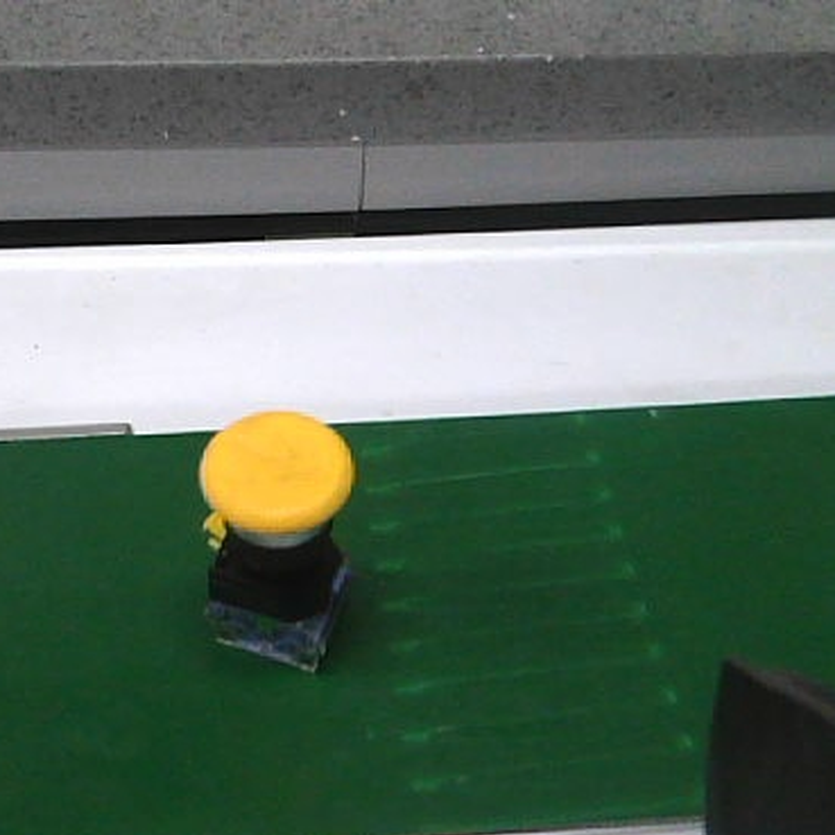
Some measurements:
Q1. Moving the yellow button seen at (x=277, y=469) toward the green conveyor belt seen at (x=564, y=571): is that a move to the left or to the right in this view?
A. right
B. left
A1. A. right

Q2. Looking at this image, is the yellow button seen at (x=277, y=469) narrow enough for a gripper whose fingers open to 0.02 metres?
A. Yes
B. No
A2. B. No

